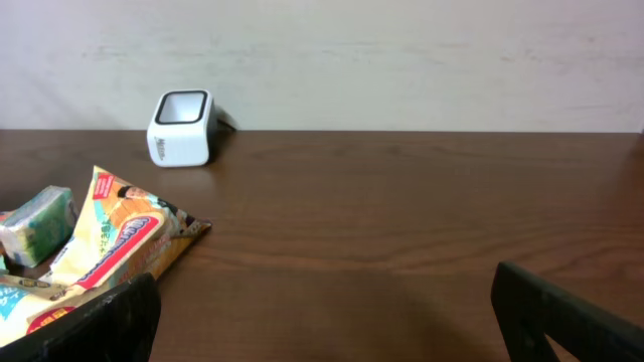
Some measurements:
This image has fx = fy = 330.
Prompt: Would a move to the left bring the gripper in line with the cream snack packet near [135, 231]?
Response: yes

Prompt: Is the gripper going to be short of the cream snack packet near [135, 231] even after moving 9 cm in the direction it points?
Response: yes

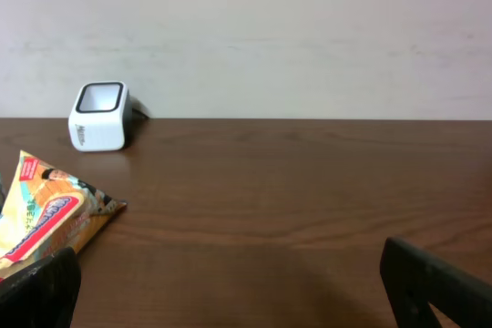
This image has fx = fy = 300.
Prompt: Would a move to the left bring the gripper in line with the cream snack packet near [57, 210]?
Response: yes

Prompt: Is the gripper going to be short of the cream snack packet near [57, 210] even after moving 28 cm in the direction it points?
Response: no

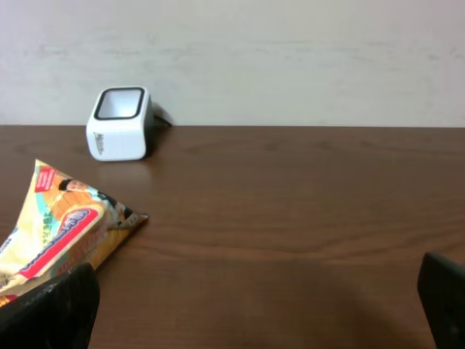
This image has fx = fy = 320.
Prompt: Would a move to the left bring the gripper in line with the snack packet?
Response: yes

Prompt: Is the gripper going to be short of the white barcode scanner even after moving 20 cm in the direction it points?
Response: yes

